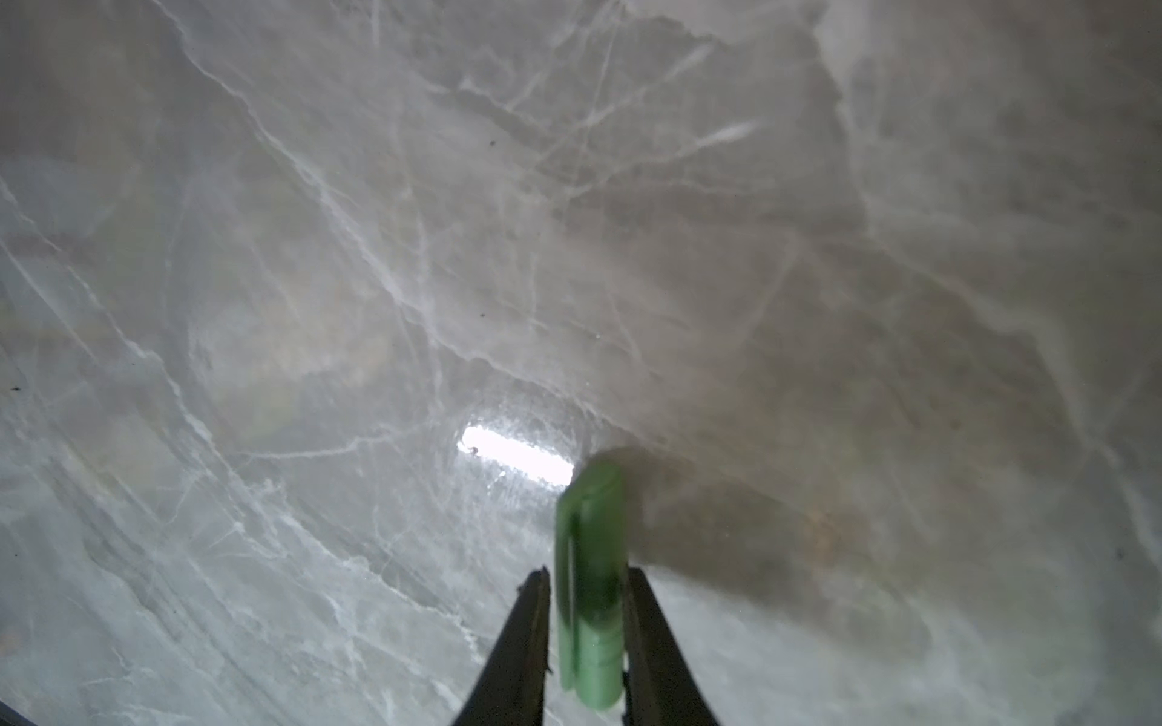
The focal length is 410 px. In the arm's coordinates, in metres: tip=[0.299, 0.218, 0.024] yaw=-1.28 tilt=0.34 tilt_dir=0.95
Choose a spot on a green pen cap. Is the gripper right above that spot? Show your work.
Green pen cap: at (590, 505)
Where the gripper would land: (582, 587)
Offset right in the picture ~ 0.001 m
Offset up in the picture ~ 0.017 m
Picture right, in the arm's axes = (cos(yaw), sin(yaw)) = (cos(-1.28), sin(-1.28)) = (0.287, -0.958)
Picture up, in the arm's axes = (-sin(yaw), cos(yaw)) = (0.958, 0.287)
Move = offset right * picture right + offset up * picture up = 0.001 * (0.287, -0.958) + 0.017 * (0.958, 0.287) = (0.017, 0.004) m
New position = tip + move = (0.299, 0.218) + (0.017, 0.004) = (0.316, 0.222) m
Distance to move = sqrt(0.017**2 + 0.004**2) = 0.017 m
Lined up (within 0.02 m)? 0.017 < 0.02, so yes
